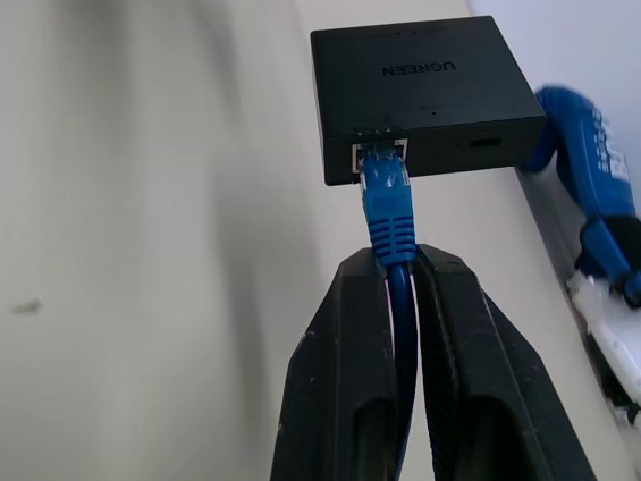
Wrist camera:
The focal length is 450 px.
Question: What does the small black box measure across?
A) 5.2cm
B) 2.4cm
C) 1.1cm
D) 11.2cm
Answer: A

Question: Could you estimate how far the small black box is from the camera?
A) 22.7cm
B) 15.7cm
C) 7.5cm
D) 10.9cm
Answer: D

